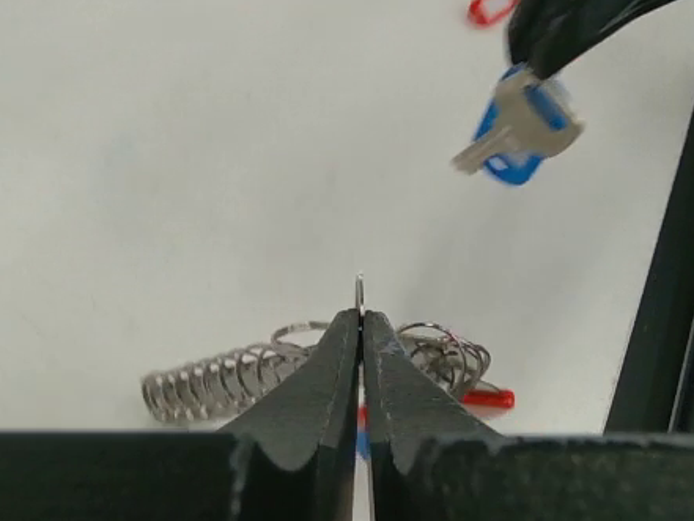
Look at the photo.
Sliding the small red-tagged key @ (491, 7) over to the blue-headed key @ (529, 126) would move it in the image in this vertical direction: down.
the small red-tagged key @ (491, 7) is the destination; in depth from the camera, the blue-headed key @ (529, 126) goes farther
